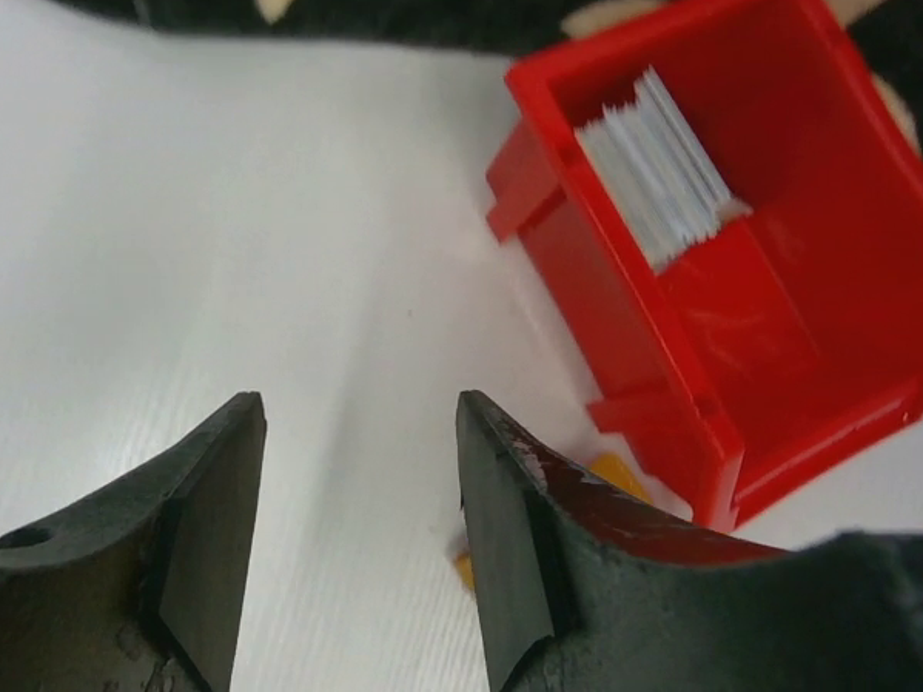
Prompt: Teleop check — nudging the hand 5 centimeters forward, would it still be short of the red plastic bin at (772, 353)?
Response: Yep.

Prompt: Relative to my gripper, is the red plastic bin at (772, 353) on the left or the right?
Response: right

